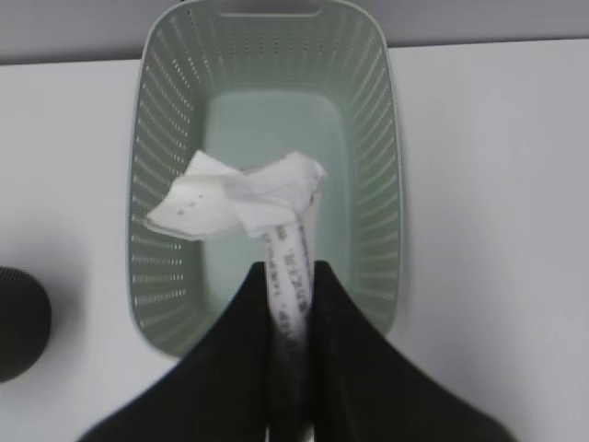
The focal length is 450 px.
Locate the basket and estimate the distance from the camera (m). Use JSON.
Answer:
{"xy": [368, 138], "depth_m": 0.311}

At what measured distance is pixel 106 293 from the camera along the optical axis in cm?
31.3

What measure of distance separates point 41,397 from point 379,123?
285mm

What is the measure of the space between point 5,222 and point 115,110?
0.358 feet

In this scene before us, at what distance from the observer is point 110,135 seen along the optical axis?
33.4 centimetres

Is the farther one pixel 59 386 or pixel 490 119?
pixel 490 119

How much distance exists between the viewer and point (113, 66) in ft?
1.13

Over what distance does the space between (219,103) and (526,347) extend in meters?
0.28

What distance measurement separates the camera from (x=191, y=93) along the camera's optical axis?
1.088 ft

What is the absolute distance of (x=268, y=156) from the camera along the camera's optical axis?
336 millimetres

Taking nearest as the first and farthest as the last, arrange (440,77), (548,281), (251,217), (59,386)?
(251,217) < (59,386) < (548,281) < (440,77)

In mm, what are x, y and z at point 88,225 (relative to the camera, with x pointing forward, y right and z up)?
(322, -147, -15)

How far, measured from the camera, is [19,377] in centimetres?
30.2

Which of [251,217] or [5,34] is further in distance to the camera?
[5,34]

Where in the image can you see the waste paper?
(241, 195)

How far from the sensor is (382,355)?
77mm

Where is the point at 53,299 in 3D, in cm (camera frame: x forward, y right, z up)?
(31.2, -16.6, -6.6)

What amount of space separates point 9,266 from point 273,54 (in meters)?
0.23

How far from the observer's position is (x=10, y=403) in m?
0.30
